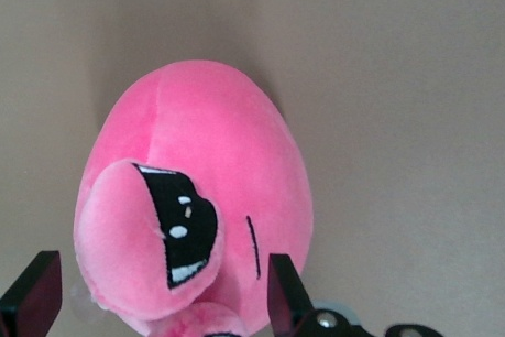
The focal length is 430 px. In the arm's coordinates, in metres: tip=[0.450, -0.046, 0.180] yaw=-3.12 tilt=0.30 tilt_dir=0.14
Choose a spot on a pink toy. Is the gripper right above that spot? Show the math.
Pink toy: pixel (195, 191)
Where the gripper would land: (168, 270)
Error right in the image ~ 0.004 m
Error up in the image ~ 0.024 m
Image right, in the arm's axes = (cos(yaw), sin(yaw)) = (cos(-3.12), sin(-3.12)) = (-1.000, -0.022)
Image up, in the arm's axes = (-sin(yaw), cos(yaw)) = (0.022, -1.000)
Move = error right * image right + error up * image up = 0.004 * (-1.000, -0.022) + 0.024 * (0.022, -1.000) = (-0.003, -0.024) m
Goal = tip + move = (0.450, -0.046) + (-0.003, -0.024) = (0.447, -0.070) m
Length of the move = sqrt((-0.003)**2 + (-0.024)**2) = 0.024 m
Lined up (within 0.02 m)? 0.024 >= 0.02, so no
